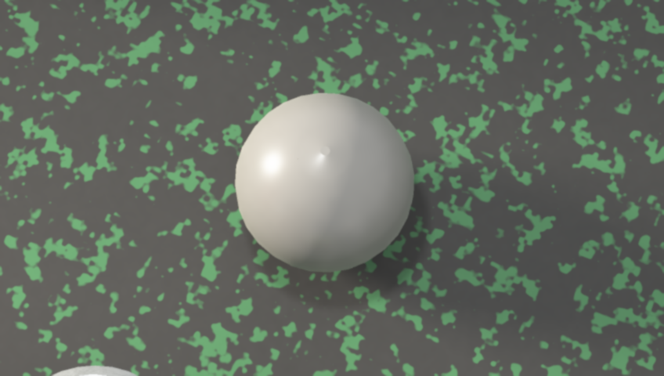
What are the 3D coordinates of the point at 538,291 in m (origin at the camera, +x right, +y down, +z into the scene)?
(0.086, 0.043, 0.677)

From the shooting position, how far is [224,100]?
704mm

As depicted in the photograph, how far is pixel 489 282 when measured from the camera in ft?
2.224

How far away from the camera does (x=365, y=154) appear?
623 mm

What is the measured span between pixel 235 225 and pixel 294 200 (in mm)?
71

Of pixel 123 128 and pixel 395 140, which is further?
pixel 123 128

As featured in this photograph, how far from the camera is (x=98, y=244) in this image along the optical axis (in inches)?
26.86

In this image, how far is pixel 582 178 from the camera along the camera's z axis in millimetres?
694

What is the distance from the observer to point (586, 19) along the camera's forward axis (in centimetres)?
71.9

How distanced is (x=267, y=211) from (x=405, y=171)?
57 millimetres

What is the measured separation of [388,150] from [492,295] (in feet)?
0.286

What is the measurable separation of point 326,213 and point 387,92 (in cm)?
10.4

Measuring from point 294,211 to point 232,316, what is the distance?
72 millimetres

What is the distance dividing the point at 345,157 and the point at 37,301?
151 millimetres

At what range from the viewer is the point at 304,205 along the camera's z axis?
0.620m

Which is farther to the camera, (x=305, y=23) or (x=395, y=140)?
(x=305, y=23)

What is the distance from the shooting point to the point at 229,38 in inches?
28.12

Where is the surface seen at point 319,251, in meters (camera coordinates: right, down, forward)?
(-0.005, 0.025, 0.630)

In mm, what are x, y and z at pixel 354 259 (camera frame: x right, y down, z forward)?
(9, 28, 638)

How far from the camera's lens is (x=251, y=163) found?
2.077ft
